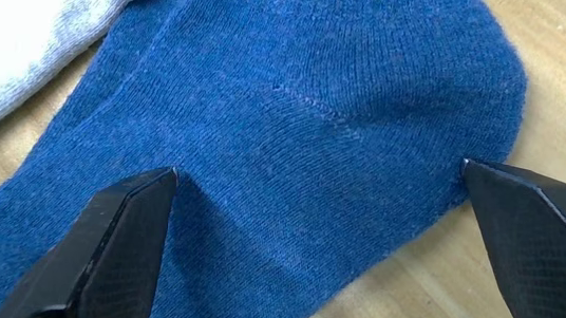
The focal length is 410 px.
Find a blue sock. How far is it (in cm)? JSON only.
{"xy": [298, 167], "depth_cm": 10.1}
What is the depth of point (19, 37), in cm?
13.1
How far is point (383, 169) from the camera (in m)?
0.098
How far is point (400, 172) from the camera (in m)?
0.098
